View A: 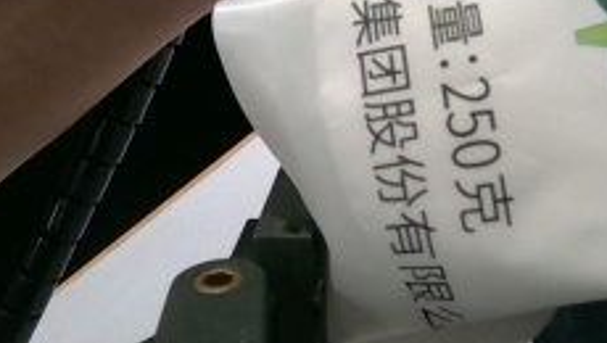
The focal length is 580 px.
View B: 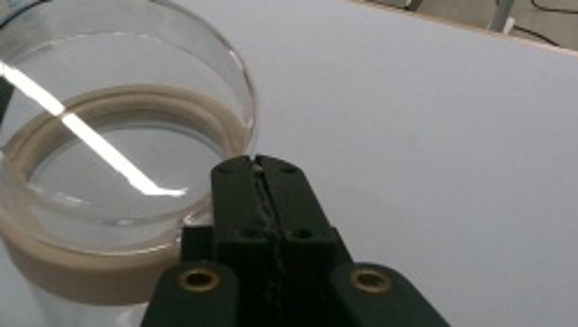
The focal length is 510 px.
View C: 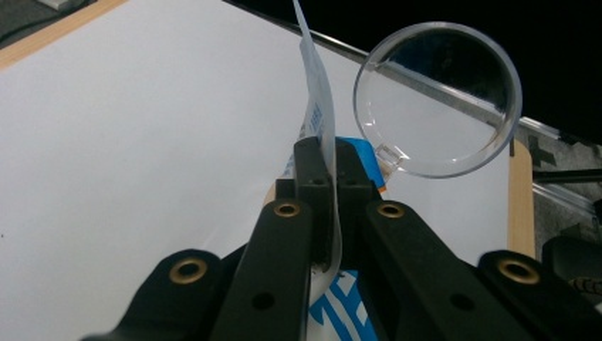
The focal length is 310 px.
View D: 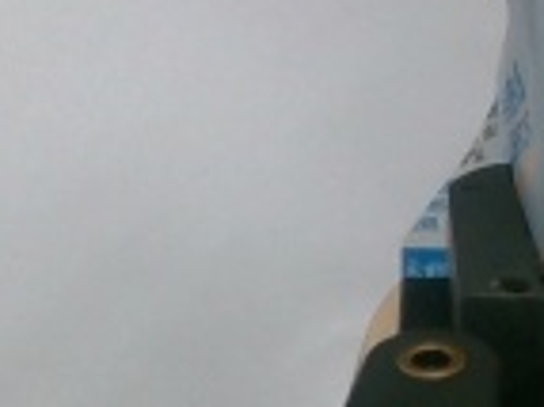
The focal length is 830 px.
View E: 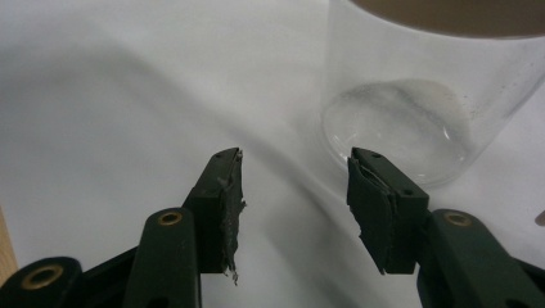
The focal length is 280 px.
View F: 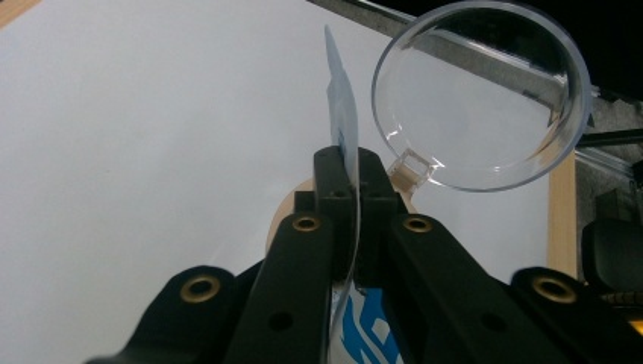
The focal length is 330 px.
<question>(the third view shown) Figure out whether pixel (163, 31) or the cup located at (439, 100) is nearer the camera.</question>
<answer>The cup located at (439, 100)</answer>
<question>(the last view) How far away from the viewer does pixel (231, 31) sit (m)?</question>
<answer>About 0.327 metres</answer>
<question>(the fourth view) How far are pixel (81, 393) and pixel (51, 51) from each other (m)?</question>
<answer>About 0.163 metres</answer>
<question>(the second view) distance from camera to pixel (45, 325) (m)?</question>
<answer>About 0.202 metres</answer>
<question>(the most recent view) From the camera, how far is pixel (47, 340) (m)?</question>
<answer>About 0.191 metres</answer>
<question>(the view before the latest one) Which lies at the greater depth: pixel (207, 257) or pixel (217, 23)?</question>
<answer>Pixel (217, 23)</answer>
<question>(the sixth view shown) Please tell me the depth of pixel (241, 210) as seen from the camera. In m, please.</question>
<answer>About 0.248 metres</answer>
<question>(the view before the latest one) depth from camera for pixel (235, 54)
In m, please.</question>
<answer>About 0.207 metres</answer>
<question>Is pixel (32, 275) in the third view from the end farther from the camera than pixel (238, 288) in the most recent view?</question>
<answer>Yep</answer>
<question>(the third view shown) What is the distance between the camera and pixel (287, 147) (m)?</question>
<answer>About 0.308 metres</answer>
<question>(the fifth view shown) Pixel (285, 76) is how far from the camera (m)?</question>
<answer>About 0.188 metres</answer>
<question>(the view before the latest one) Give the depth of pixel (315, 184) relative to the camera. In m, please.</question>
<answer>About 0.137 metres</answer>
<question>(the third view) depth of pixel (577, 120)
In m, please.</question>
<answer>About 1.004 metres</answer>
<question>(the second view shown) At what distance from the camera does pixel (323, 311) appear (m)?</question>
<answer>About 0.078 metres</answer>
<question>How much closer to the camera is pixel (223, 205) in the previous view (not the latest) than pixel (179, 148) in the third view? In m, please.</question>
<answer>0.210 metres</answer>
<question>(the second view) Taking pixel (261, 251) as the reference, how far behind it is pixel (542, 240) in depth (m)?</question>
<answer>About 0.182 metres</answer>
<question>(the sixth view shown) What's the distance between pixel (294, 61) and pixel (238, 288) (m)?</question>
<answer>About 0.296 metres</answer>
